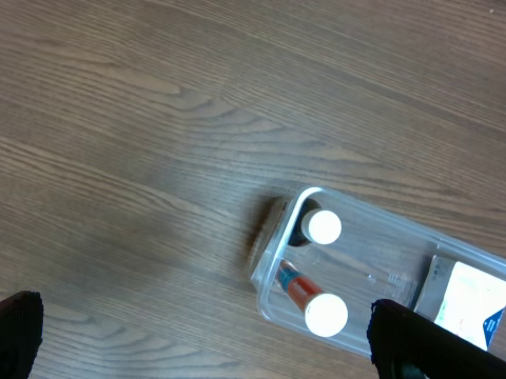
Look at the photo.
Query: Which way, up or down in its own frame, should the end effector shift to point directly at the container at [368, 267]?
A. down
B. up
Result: A
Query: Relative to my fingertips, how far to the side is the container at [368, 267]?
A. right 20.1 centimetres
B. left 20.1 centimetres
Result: A
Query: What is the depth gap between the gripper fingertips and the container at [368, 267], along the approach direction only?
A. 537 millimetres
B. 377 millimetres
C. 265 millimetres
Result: C
